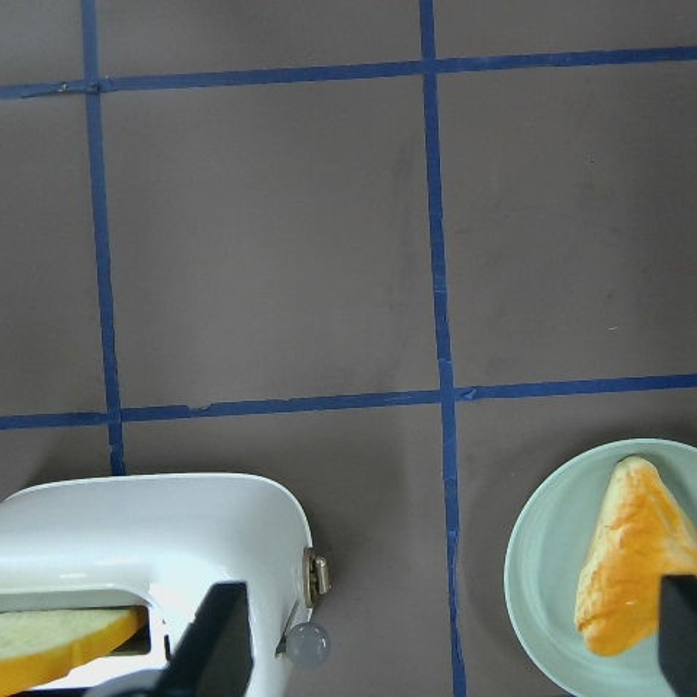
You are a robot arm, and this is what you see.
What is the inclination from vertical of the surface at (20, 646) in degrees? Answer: 9
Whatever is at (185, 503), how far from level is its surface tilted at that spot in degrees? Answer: 89
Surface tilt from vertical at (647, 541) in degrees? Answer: 76
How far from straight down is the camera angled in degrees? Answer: 5
